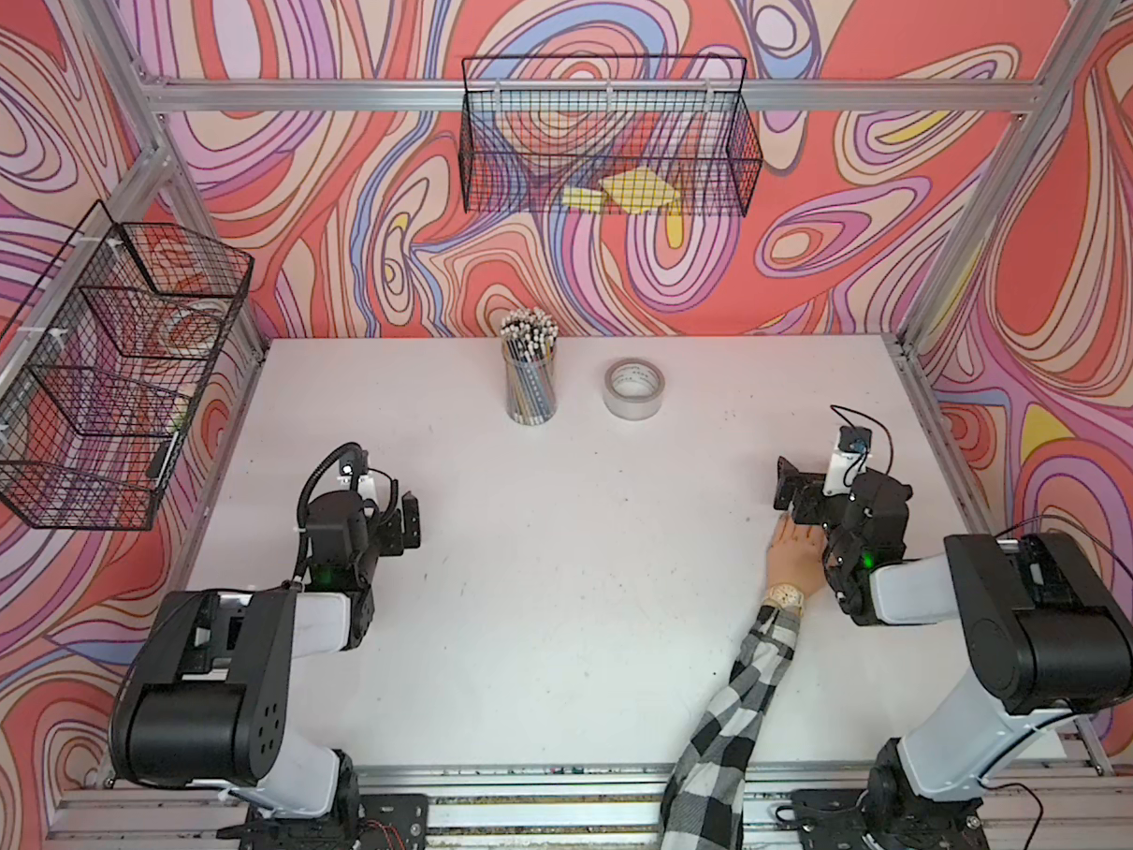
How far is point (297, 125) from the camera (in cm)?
96.2
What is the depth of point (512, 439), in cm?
111.8
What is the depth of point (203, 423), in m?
1.099
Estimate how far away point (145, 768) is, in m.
0.443
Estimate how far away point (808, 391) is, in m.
1.160
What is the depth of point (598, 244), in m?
1.128
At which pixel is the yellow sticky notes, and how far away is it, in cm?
(633, 190), 93.2 cm
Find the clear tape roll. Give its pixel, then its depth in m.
(631, 388), 1.151 m
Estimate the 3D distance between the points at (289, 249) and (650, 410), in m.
0.647
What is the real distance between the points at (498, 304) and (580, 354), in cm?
17.6
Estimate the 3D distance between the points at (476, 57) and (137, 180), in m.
0.471
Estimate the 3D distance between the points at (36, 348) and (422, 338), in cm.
63.1
